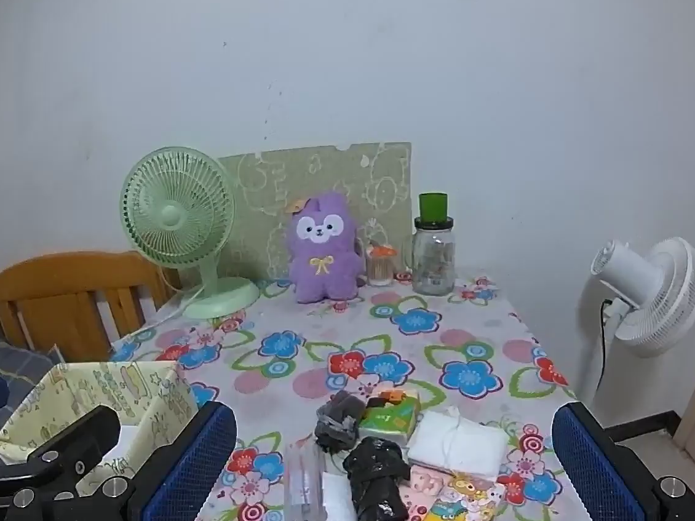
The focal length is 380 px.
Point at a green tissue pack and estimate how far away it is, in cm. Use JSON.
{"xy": [390, 416], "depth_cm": 37.6}
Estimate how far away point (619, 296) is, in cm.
73.3
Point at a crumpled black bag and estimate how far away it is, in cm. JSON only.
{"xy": [377, 485], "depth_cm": 28.3}
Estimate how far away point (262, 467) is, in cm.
33.9
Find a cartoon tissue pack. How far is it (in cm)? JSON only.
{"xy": [463, 511], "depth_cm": 26.8}
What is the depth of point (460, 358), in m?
0.513
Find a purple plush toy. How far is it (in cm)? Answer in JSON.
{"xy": [325, 251], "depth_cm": 68.7}
